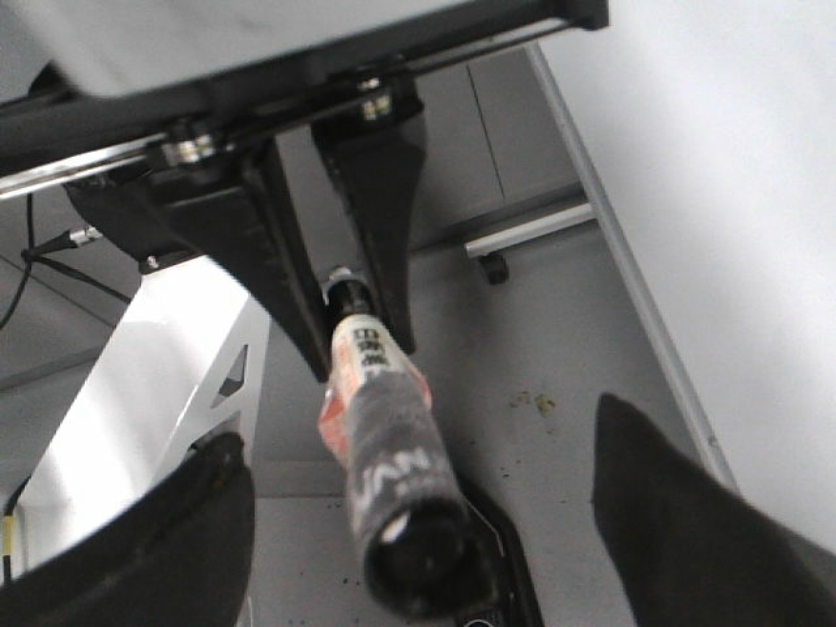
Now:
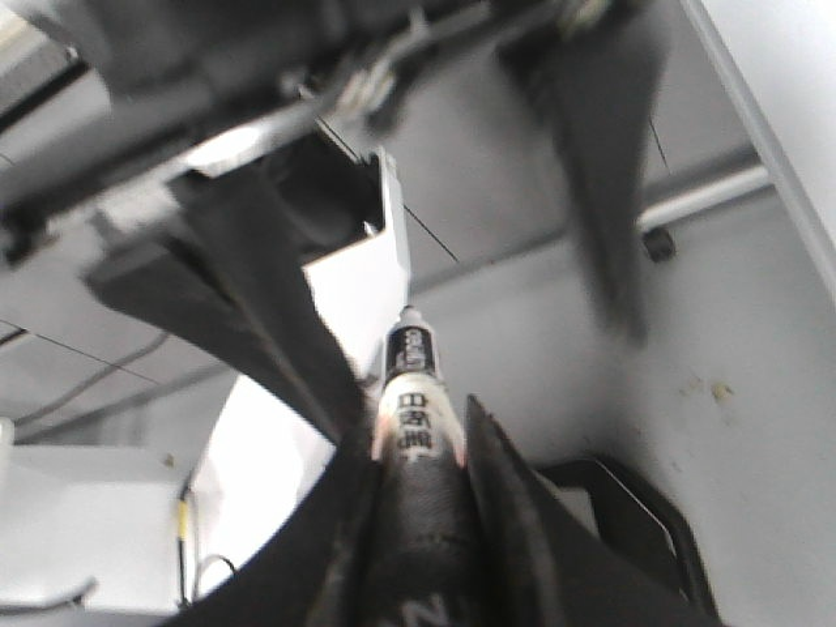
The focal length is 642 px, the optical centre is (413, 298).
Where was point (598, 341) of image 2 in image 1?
[440, 357]
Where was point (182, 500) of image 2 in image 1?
[9, 516]
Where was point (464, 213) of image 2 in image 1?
[318, 228]
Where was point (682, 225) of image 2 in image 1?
[515, 251]
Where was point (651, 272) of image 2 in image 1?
[486, 293]
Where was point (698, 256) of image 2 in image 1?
[528, 282]
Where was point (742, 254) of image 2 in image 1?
[564, 281]
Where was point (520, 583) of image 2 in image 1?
on the gripper
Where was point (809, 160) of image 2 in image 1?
[626, 201]
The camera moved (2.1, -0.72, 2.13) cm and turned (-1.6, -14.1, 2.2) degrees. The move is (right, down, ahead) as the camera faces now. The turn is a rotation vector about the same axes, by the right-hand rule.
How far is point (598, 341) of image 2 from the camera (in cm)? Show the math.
Match in image 1: (440, 357)
Lens distortion: small
With the camera's turn undone = (440, 357) rotated by (1.6, 14.1, -2.2) degrees = (605, 337)
Disparity in x = 605 - 598 = 7 px, too small to triangulate
Depth by eye ≈ 120.9 cm
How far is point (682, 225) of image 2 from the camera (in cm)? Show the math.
Match in image 1: (515, 251)
Lens distortion: small
With the camera's turn undone = (515, 251) rotated by (1.6, 14.1, -2.2) degrees = (685, 221)
Disparity in y = 221 - 225 = -4 px, too small to triangulate
Depth by eye ≈ 122.7 cm
